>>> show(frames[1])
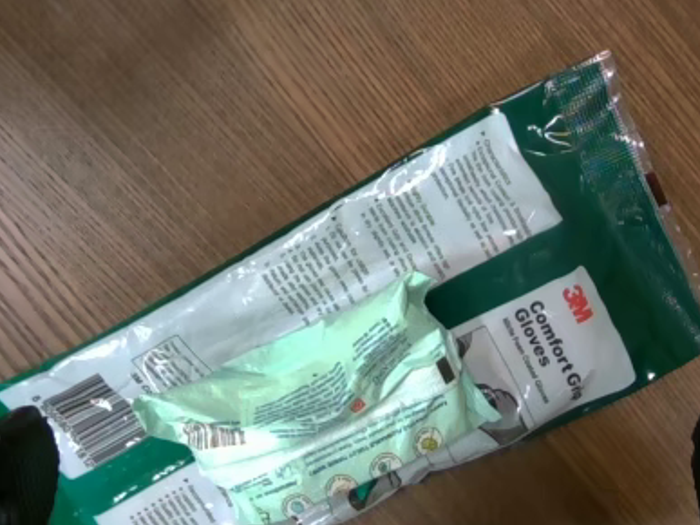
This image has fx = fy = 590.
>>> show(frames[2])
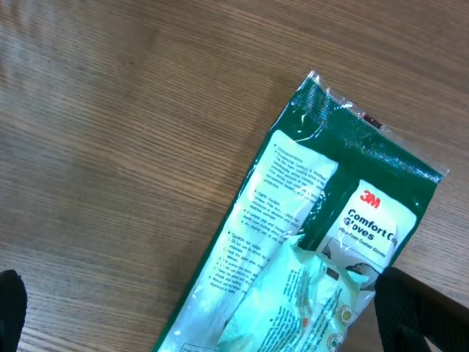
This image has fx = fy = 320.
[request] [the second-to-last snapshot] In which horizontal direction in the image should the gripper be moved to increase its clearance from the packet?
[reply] Left.
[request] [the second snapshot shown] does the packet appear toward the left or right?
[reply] Right.
